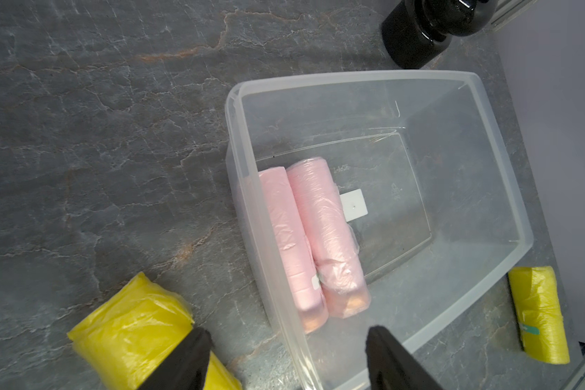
Estimate from the photo: is the storage box @ (x=404, y=133) within 10cm of the gripper's fingertips in a straight line?
A) Yes B) No
B)

Toward the storage box @ (x=404, y=133), does the white sticker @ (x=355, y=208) need to move up or down in the image?
A) up B) down
A)

Looking across the image horizontally, which side of the white sticker are the gripper fingers on?
A) right B) left
B)

After a forward step of 10cm, would the gripper's fingertips sit short of the white sticker?
A) No B) Yes
B)

